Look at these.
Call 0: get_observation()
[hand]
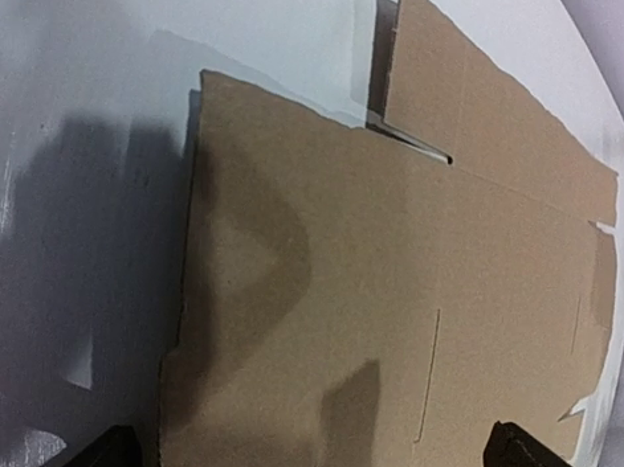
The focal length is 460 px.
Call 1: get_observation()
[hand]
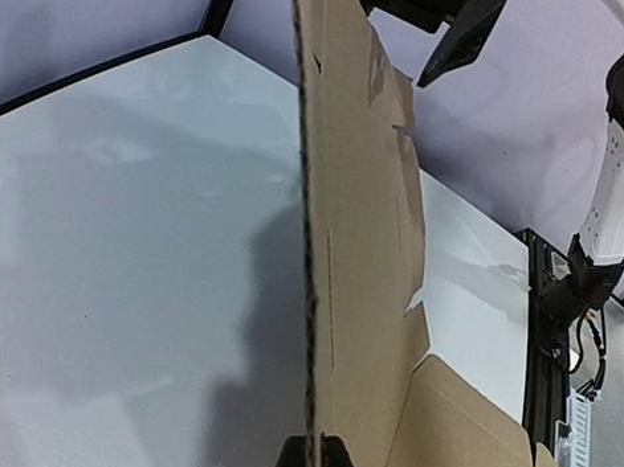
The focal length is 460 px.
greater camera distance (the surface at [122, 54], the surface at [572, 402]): surface at [122, 54]
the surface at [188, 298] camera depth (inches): 15.7
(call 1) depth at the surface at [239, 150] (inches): 22.8
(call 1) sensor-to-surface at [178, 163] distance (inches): 20.1
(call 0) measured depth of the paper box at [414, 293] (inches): 6.4
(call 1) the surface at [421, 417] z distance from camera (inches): 15.5
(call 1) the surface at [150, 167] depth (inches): 19.1
